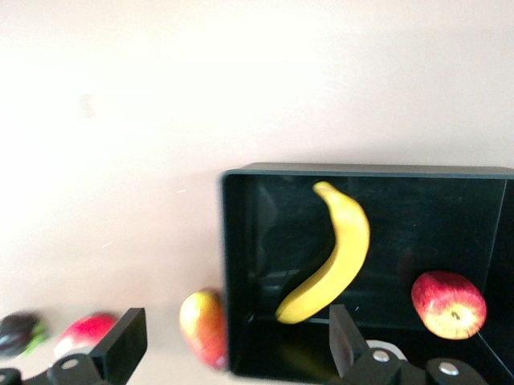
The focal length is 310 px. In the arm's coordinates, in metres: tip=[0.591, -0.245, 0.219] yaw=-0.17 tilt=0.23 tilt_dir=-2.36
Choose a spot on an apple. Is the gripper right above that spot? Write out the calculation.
Apple: at (449, 304)
Going straight down, the gripper lands at: (276, 194)
Offset right in the image ≈ 0.191 m
Offset up in the image ≈ -0.102 m
Image right, in the arm's axes = (cos(yaw), sin(yaw)) = (cos(-0.17), sin(-0.17)) = (0.986, -0.169)
Image up, in the arm's axes = (-sin(yaw), cos(yaw)) = (0.169, 0.986)
Move = offset right × image right + offset up × image up = 0.191 × (0.986, -0.169) + (-0.102) × (0.169, 0.986) = (0.171, -0.133) m
Goal = tip + move = (0.591, -0.245) + (0.171, -0.133) = (0.762, -0.378) m
Length of the move = √(0.171² + (-0.133)²) = 0.217 m
Lined up (within 0.02 m)? 0.217 ≥ 0.02, so no
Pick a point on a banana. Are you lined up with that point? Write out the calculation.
Banana: at (334, 257)
Going straight down, the gripper lands at: (276, 194)
Offset right in the image ≈ 0.072 m
Offset up in the image ≈ -0.070 m
Image right, in the arm's axes = (cos(yaw), sin(yaw)) = (cos(-0.17), sin(-0.17)) = (0.986, -0.169)
Image up, in the arm's axes = (-sin(yaw), cos(yaw)) = (0.169, 0.986)
Move = offset right × image right + offset up × image up = 0.072 × (0.986, -0.169) + (-0.070) × (0.169, 0.986) = (0.059, -0.081) m
Goal = tip + move = (0.591, -0.245) + (0.059, -0.081) = (0.650, -0.326) m
Length of the move = √(0.059² + (-0.081)²) = 0.100 m
Lined up (within 0.02 m)? 0.100 ≥ 0.02, so no
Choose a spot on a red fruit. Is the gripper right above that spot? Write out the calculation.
Red fruit: at (84, 334)
Going straight down, the gripper lands at: (276, 194)
Offset right in the image ≈ -0.262 m
Offset up in the image ≈ -0.190 m
Image right, in the arm's axes = (cos(yaw), sin(yaw)) = (cos(-0.17), sin(-0.17)) = (0.986, -0.169)
Image up, in the arm's axes = (-sin(yaw), cos(yaw)) = (0.169, 0.986)
Move = offset right × image right + offset up × image up = -0.262 × (0.986, -0.169) + (-0.190) × (0.169, 0.986) = (-0.290, -0.143) m
Goal = tip + move = (0.591, -0.245) + (-0.290, -0.143) = (0.301, -0.388) m
Length of the move = √((-0.290)² + (-0.143)²) = 0.323 m
Lined up (within 0.02 m)? 0.323 ≥ 0.02, so no
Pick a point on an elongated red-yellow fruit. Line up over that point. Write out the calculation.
Elongated red-yellow fruit: at (204, 327)
Going straight down, the gripper lands at: (276, 194)
Offset right in the image ≈ -0.090 m
Offset up in the image ≈ -0.167 m
Image right, in the arm's axes = (cos(yaw), sin(yaw)) = (cos(-0.17), sin(-0.17)) = (0.986, -0.169)
Image up, in the arm's axes = (-sin(yaw), cos(yaw)) = (0.169, 0.986)
Move = offset right × image right + offset up × image up = -0.090 × (0.986, -0.169) + (-0.167) × (0.169, 0.986) = (-0.117, -0.149) m
Goal = tip + move = (0.591, -0.245) + (-0.117, -0.149) = (0.474, -0.394) m
Length of the move = √((-0.117)² + (-0.149)²) = 0.189 m
Lined up to begin with (within 0.02 m)? 0.189 ≥ 0.02, so no
